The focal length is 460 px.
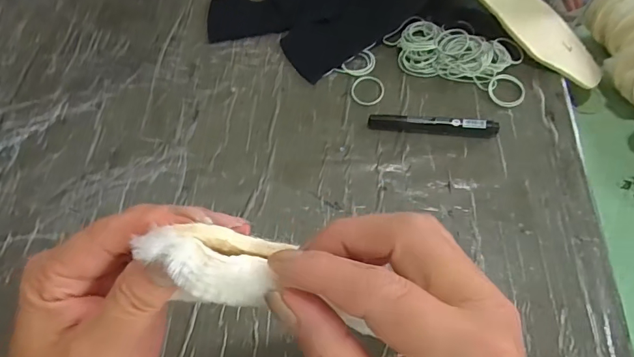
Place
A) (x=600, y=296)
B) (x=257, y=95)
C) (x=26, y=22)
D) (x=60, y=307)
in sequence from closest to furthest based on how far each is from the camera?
1. (x=60, y=307)
2. (x=600, y=296)
3. (x=257, y=95)
4. (x=26, y=22)

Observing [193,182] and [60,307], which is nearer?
[60,307]

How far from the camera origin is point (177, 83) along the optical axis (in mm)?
588

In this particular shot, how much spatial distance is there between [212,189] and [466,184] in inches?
10.94

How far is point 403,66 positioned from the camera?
22.45 inches

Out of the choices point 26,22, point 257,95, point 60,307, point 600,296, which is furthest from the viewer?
point 26,22

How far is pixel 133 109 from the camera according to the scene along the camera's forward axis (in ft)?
1.879

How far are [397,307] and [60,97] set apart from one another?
577mm

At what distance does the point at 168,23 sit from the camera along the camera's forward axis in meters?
0.640

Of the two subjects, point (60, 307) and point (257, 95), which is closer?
point (60, 307)

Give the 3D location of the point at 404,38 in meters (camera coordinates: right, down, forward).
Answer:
(0.112, -0.179, 0.583)

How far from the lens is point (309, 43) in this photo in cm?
59.6

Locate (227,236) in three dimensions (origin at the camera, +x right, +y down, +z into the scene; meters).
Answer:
(-0.035, 0.022, 0.178)

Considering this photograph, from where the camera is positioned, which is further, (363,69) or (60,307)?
(363,69)

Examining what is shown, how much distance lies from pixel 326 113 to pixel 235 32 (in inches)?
7.29

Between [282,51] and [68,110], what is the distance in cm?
27.8

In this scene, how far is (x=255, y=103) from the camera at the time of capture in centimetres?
56.5

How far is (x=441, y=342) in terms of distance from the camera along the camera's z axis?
0.477 feet

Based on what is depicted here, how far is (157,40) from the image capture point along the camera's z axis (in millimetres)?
626

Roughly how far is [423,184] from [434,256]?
13.40 inches

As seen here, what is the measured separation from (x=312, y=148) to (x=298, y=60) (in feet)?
0.433

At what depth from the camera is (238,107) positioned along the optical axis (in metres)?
0.563

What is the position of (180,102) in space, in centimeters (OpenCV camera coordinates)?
(-16.9, -9.4, 57.2)
